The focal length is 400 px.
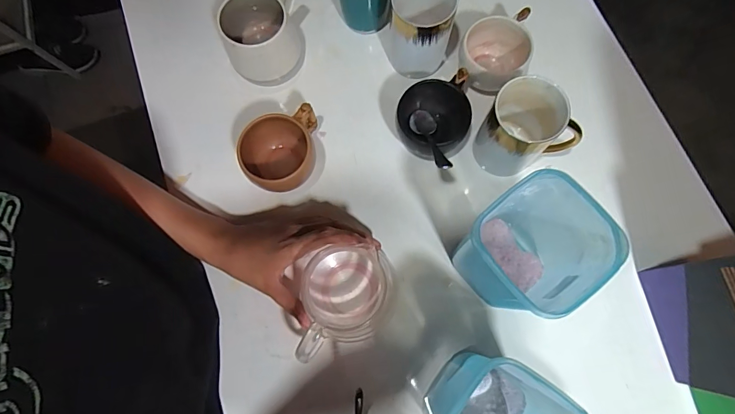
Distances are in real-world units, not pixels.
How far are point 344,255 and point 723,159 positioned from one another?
5.584ft

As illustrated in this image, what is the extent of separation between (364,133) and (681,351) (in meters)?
0.410

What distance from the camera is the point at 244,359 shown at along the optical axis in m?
0.436

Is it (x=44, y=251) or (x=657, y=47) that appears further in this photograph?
(x=657, y=47)

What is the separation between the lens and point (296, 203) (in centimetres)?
47.6

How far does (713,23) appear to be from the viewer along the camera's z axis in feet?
5.013

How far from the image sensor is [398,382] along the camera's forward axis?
42.1 centimetres

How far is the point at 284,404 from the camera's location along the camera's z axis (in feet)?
1.385

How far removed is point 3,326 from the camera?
226 mm

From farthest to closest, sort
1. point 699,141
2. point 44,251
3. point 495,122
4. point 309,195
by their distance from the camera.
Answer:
point 699,141 → point 309,195 → point 495,122 → point 44,251

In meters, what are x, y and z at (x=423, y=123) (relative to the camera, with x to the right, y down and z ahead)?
(0.066, -0.098, 0.474)

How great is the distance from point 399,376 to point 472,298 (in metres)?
0.114

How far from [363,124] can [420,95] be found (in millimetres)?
81

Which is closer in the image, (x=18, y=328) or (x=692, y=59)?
(x=18, y=328)

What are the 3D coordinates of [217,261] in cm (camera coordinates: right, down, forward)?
(-15.5, 5.6, 41.7)

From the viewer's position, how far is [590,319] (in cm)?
42.4

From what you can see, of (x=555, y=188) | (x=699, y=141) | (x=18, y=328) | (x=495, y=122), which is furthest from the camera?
(x=699, y=141)

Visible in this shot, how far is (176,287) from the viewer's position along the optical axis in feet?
1.267

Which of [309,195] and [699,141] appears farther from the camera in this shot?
[699,141]

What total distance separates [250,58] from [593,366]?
50.6 centimetres

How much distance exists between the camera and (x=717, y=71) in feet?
4.939

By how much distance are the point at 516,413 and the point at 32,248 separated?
1.394ft

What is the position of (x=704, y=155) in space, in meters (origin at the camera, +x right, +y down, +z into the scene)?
(1.272, -0.193, 1.520)
